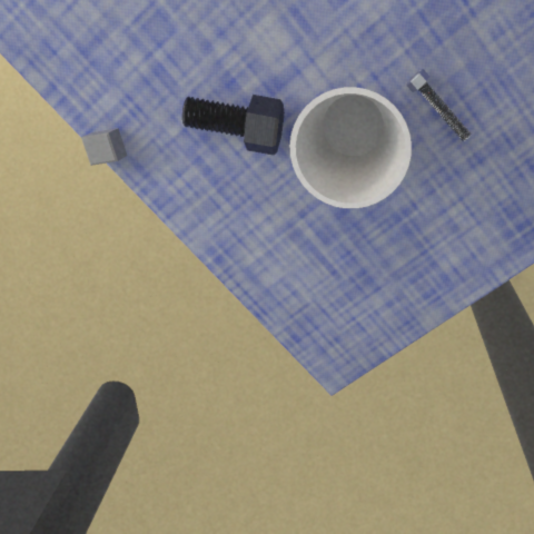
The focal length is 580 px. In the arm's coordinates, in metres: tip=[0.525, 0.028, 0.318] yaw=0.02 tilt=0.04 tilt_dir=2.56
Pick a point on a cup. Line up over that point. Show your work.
Cup: at (350, 147)
Going straight down, the gripper lands at: (359, 139)
Error right in the picture: about -0.006 m
Error up in the picture: about -0.005 m
Picture right, in the arm's axes = (cos(yaw), sin(yaw)) = (cos(0.02), sin(0.02)) = (1.000, 0.020)
Picture up, in the arm's axes = (-sin(yaw), cos(yaw)) = (-0.020, 1.000)
Move = error right * picture right + error up * picture up = -0.006 * (1.000, 0.020) + (-0.005) * (-0.020, 1.000) = (-0.006, -0.005) m
New position = tip + move = (0.525, 0.028) + (-0.006, -0.005) = (0.519, 0.023) m
Distance to move = sqrt((-0.006)^2 + (-0.005)^2) = 0.008 m
Already lined up (within 0.02 m)? 0.008 < 0.02, so yes
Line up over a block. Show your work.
Block: at (104, 146)
Going straight down, the gripper lands at: (359, 139)
Error right in the picture: about -0.165 m
Error up in the picture: about -0.002 m
Picture right, in the arm's axes = (cos(yaw), sin(yaw)) = (cos(0.02), sin(0.02)) = (1.000, 0.020)
Picture up, in the arm's axes = (-sin(yaw), cos(yaw)) = (-0.020, 1.000)
Move = error right * picture right + error up * picture up = -0.165 * (1.000, 0.020) + (-0.002) * (-0.020, 1.000) = (-0.165, -0.005) m
New position = tip + move = (0.525, 0.028) + (-0.165, -0.005) = (0.360, 0.023) m
Distance to move = sqrt((-0.165)^2 + (-0.005)^2) = 0.165 m
Already lined up (within 0.02 m)? 0.165 >= 0.02, so no
